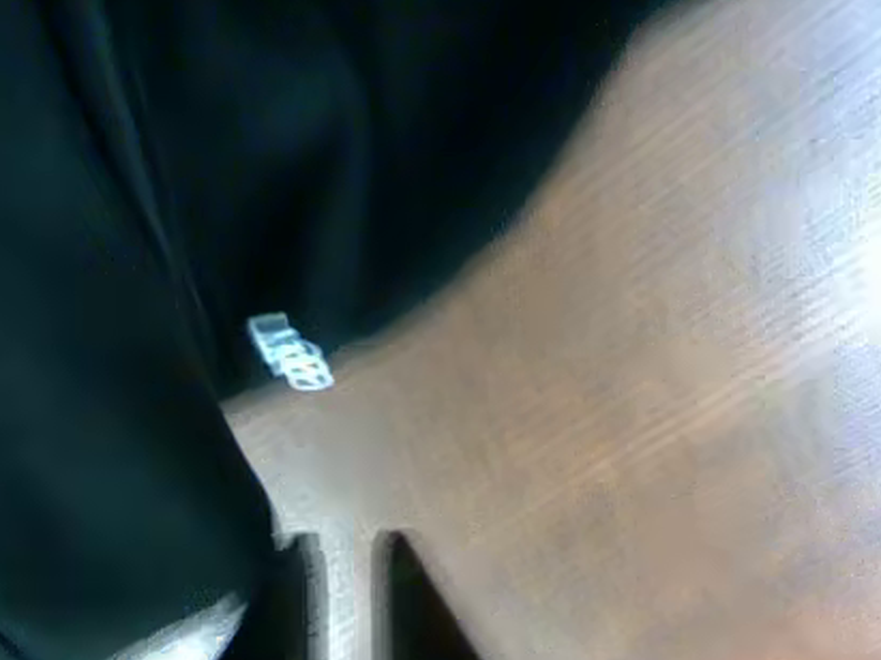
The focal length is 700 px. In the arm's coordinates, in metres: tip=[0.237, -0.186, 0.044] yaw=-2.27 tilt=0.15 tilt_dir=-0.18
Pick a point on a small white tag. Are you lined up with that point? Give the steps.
Small white tag: pixel (294, 358)
Going straight down, the gripper lands at: (372, 399)
Gap right in the picture ≈ -0.014 m
Gap up in the picture ≈ 0.012 m
Picture right, in the arm's axes = (cos(yaw), sin(yaw)) = (cos(-2.27), sin(-2.27)) = (-0.644, -0.765)
Picture up, in the arm's axes = (-sin(yaw), cos(yaw)) = (0.765, -0.644)
Move = gap right · picture right + gap up · picture up = -0.014 · (-0.644, -0.765) + 0.012 · (0.765, -0.644) = (0.018, 0.003) m
Target = tip + move = (0.237, -0.186) + (0.018, 0.003) = (0.255, -0.183) m
Length of the move = √(0.018² + 0.003²) = 0.018 m
Lined up (within 0.02 m)? 0.018 < 0.02, so yes
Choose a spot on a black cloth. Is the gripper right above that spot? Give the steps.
Black cloth: pixel (50, 148)
Going straight down, the gripper lands at: (372, 399)
Gap right in the picture ≈ -0.060 m
Gap up in the picture ≈ 0.051 m
Picture right, in the arm's axes = (cos(yaw), sin(yaw)) = (cos(-2.27), sin(-2.27)) = (-0.644, -0.765)
Picture up, in the arm's axes = (-sin(yaw), cos(yaw)) = (0.765, -0.644)
Move = gap right · picture right + gap up · picture up = -0.060 · (-0.644, -0.765) + 0.051 · (0.765, -0.644) = (0.078, 0.013) m
Target = tip + move = (0.237, -0.186) + (0.078, 0.013) = (0.315, -0.173) m
Length of the move = √(0.078² + 0.013²) = 0.079 m
Lined up (within 0.02 m)? 0.079 ≥ 0.02, so no
